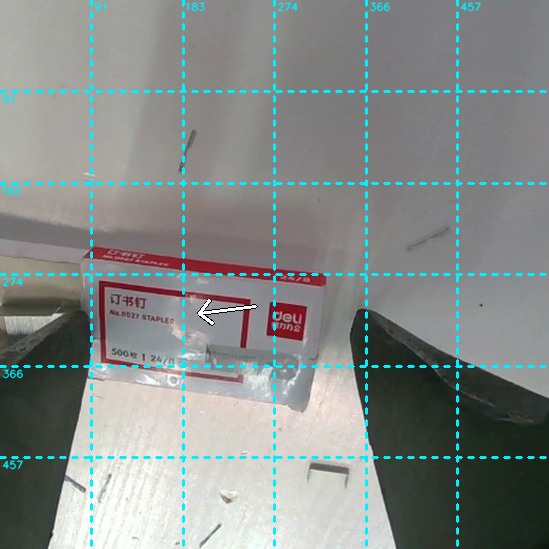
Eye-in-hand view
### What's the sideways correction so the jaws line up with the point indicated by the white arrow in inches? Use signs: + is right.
-0.2

